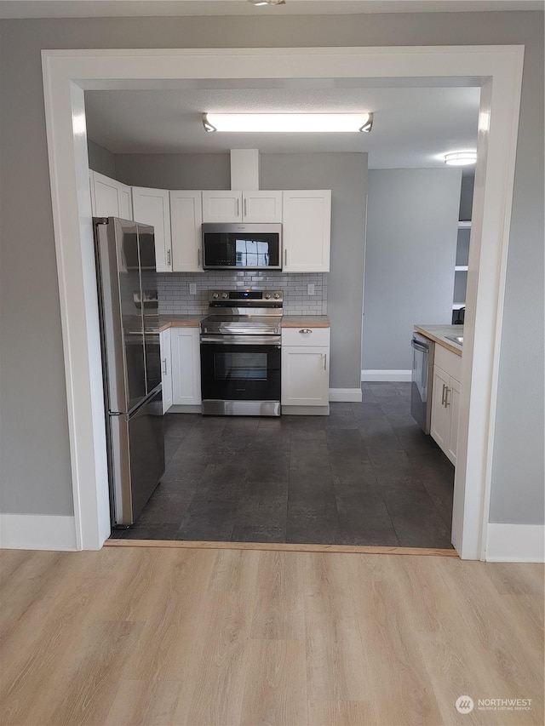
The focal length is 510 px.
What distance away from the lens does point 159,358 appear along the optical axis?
3340mm

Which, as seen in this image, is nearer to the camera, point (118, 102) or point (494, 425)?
point (494, 425)

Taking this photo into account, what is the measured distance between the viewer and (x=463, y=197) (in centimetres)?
655

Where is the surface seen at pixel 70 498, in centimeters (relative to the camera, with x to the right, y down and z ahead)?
(-103, 69, 260)

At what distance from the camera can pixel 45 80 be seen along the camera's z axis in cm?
225

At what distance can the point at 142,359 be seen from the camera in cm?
296

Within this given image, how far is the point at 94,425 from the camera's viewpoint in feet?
8.38

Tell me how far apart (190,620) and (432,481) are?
1.97m

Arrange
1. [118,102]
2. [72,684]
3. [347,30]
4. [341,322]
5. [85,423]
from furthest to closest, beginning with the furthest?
[341,322] > [118,102] > [85,423] > [347,30] > [72,684]

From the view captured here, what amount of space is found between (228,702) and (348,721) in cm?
40

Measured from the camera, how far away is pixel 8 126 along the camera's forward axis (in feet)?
7.55

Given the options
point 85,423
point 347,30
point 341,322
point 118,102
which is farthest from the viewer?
point 341,322

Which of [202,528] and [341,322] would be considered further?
[341,322]

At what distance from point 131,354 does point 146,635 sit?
1377 mm

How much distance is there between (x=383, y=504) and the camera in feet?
10.2

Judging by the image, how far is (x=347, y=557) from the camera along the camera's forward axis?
8.32 feet

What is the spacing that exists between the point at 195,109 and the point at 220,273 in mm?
1963

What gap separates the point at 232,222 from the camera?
4.82 metres

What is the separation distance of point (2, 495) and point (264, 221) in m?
3.26

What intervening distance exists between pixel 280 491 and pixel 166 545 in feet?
2.95

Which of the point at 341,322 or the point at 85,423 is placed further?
the point at 341,322

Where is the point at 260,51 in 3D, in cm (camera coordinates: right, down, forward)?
(-5, -132, 217)

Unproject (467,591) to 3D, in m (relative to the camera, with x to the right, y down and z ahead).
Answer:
(0.87, 1.01, 2.27)
